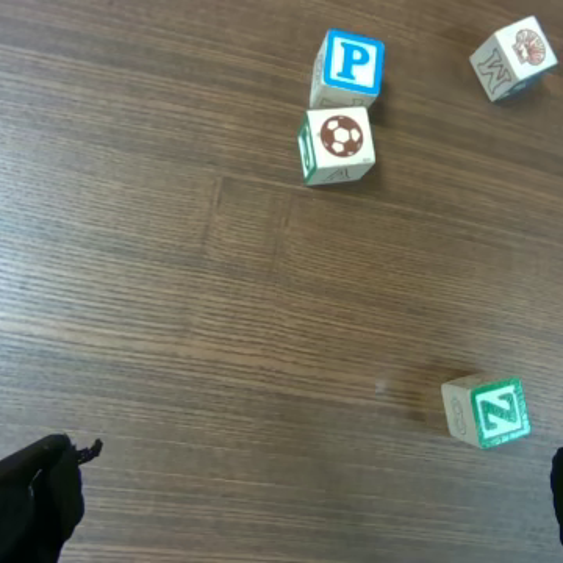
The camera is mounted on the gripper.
The lateral correction needed for the arch-letter cube at pixel x=347, y=71 is to the right.
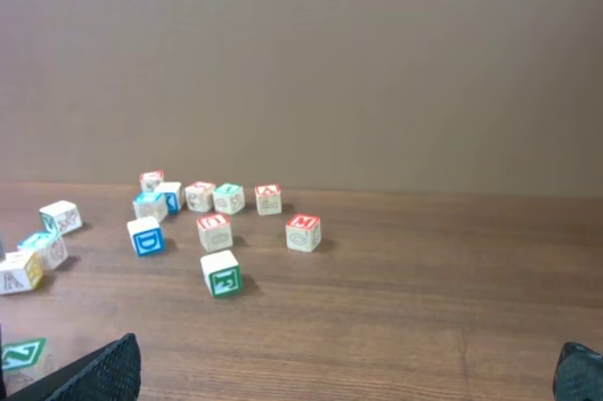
The lateral correction needed for the pale cube at pixel x=16, y=271 is to the left.
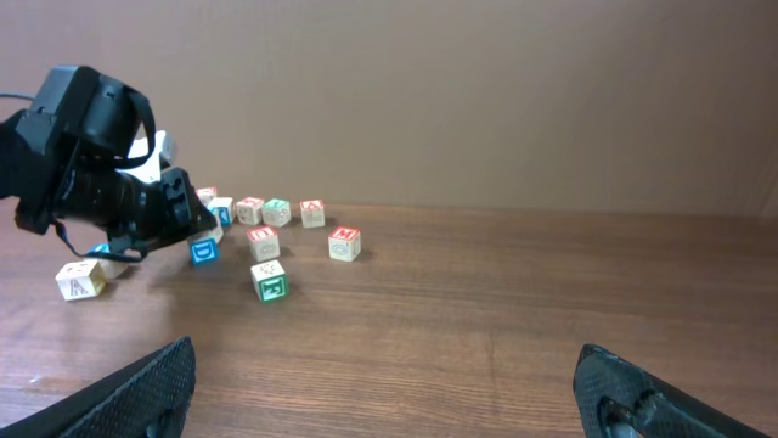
The lateral correction needed for the pale cube at pixel x=79, y=278 is to the left.
